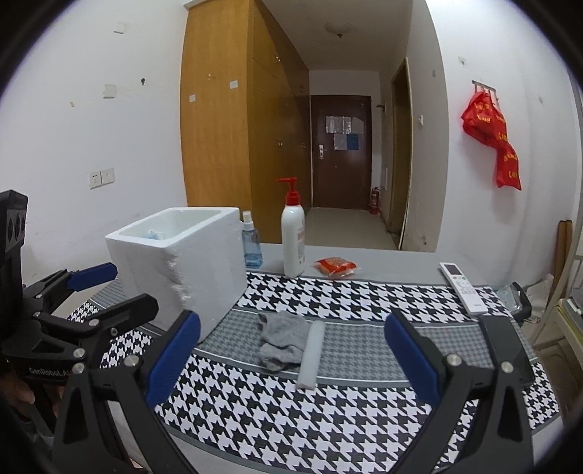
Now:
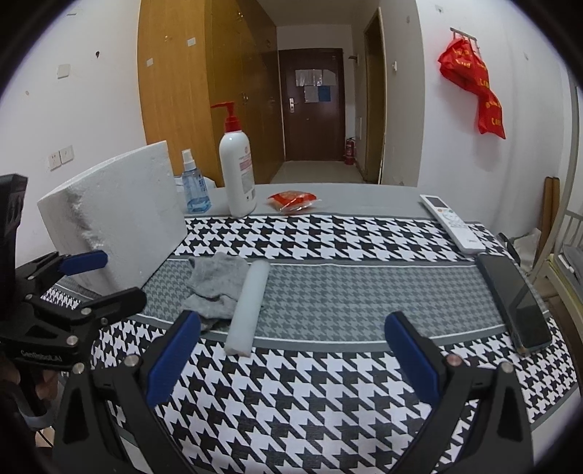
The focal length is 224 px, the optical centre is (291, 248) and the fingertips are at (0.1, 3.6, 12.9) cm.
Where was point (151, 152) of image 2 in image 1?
[228, 220]
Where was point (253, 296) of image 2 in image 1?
[315, 348]
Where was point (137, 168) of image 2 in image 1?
[217, 233]
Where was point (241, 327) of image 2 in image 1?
[308, 369]
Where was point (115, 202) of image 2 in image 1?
[201, 262]
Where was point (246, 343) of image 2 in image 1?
[312, 381]
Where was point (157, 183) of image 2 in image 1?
[231, 245]
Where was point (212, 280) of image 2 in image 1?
[280, 333]
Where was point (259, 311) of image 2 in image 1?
[319, 358]
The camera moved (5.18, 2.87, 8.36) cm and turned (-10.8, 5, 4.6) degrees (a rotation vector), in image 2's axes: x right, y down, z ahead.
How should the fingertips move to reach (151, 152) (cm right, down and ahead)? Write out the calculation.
In image 1: (228, 220)
Lens distortion: too large to triangulate
Estimated depth ≈ 23.3 cm
Right of the camera ≈ -18.5 cm
Down from the camera ≈ -12.6 cm
From the fingertips = (right, down, depth) - fingertips = (-18.5, -12.6, 23.3) - (0.1, 3.6, 12.9) = (-18.6, -16.2, 10.4) cm
Between the fingers? no
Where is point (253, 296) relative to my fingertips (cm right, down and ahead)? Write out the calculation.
In image 1: (315, 348)
Lens distortion: too large to triangulate
Estimated depth ≈ 20.7 cm
Right of the camera ≈ -3.6 cm
Down from the camera ≈ 4.6 cm
From the fingertips = (right, down, depth) - fingertips = (-3.6, 4.6, 20.7) - (0.1, 3.6, 12.9) = (-3.7, 1.0, 7.8) cm
Between the fingers? no
